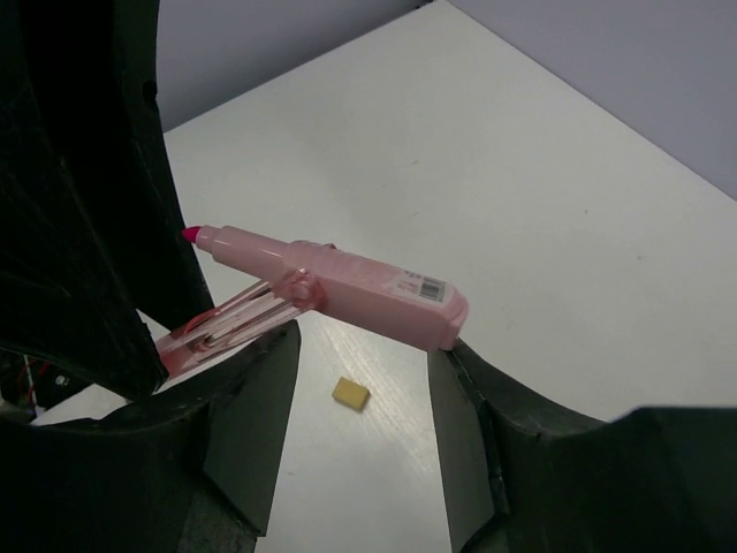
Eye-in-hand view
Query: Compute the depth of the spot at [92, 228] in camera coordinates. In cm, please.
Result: About 11.6 centimeters.
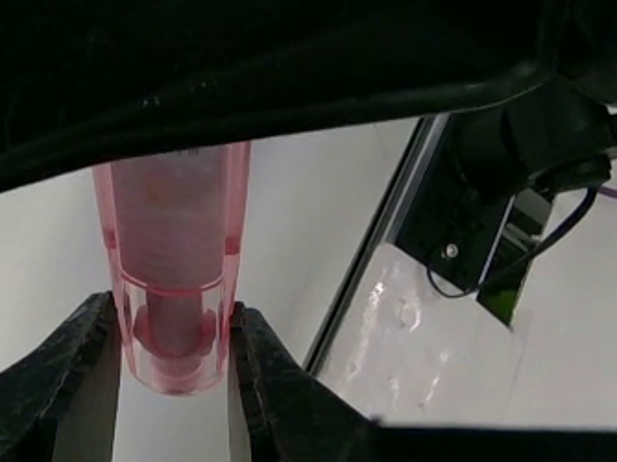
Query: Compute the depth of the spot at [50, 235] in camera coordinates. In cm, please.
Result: About 43.6 centimeters.
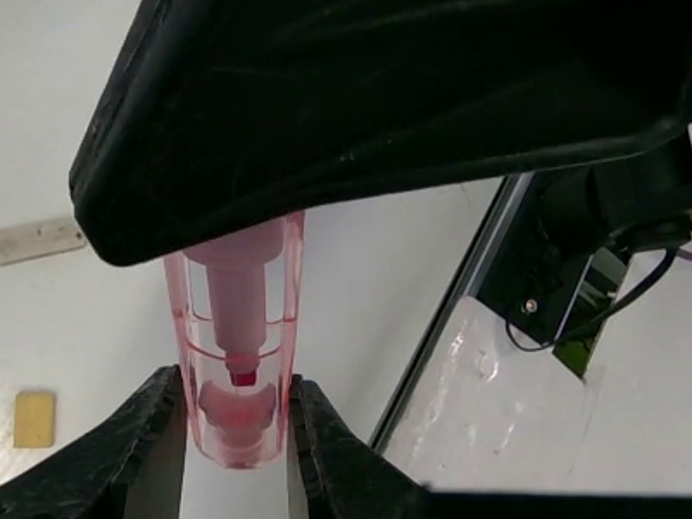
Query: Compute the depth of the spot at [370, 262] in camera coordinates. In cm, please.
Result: About 50.2 centimeters.
